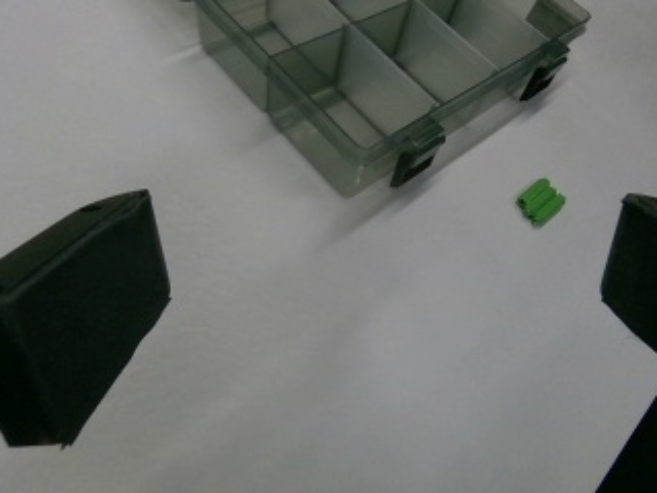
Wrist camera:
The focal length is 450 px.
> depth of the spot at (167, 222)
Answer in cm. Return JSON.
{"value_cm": 20.0}
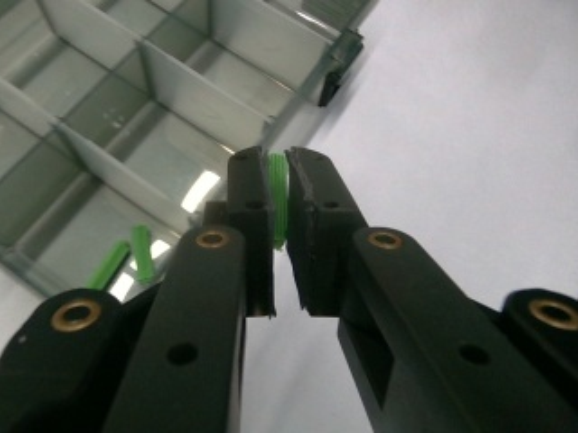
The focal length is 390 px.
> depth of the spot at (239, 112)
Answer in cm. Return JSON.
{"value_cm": 15.7}
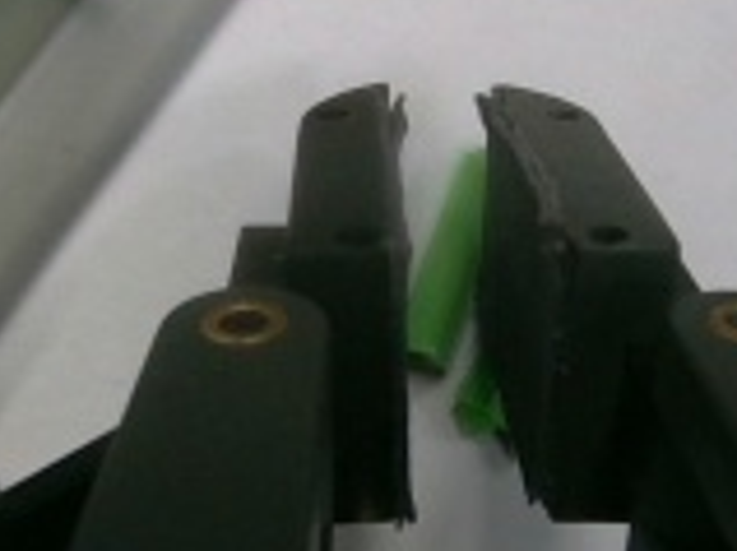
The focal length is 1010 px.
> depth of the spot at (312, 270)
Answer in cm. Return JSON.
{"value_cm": 8.1}
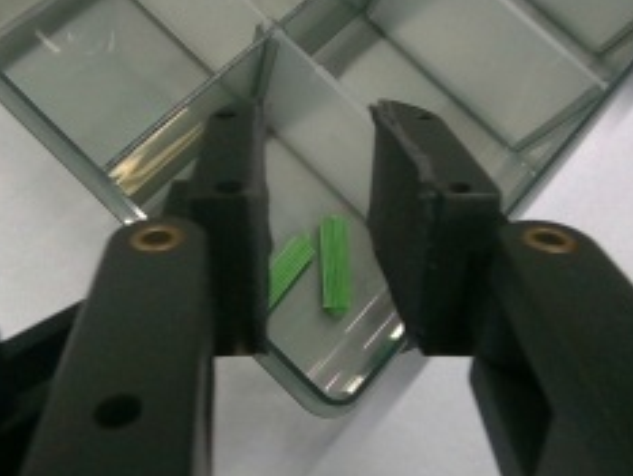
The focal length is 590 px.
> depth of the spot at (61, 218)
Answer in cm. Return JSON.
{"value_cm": 14.8}
